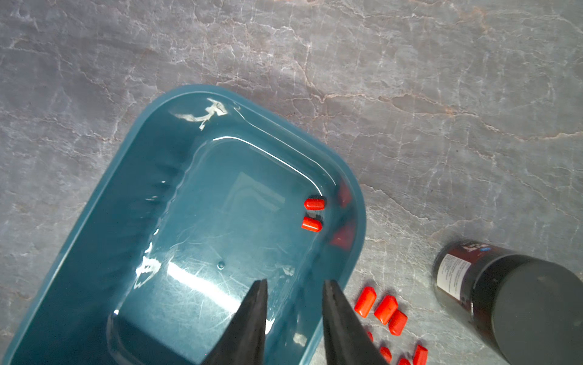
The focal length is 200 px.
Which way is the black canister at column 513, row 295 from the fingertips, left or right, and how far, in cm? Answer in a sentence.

To line the gripper up with the black canister at column 513, row 295, it needs to move 14.0 centimeters right.

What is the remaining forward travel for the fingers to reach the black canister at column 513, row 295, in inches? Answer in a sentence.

The fingertips would come level with the black canister at column 513, row 295 after a forward move of 0.9 inches.

